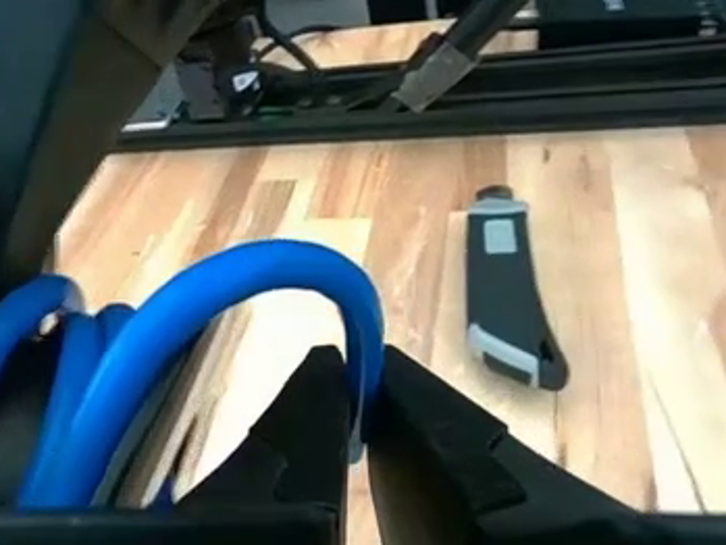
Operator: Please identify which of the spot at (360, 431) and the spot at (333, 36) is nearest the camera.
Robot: The closer one is the spot at (360, 431).
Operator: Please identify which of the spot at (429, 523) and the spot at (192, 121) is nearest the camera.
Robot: The closer one is the spot at (429, 523).
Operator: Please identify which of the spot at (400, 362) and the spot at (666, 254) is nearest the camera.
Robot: The closer one is the spot at (400, 362).
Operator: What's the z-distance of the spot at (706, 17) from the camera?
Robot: About 0.460 m from the camera.
